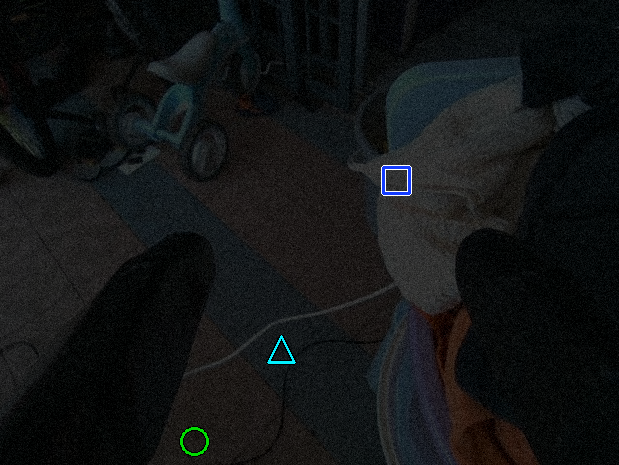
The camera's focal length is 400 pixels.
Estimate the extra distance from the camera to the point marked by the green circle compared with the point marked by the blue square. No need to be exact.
20 inches
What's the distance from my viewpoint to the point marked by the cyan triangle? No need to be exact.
33 inches
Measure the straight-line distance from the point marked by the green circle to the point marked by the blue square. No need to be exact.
29 inches
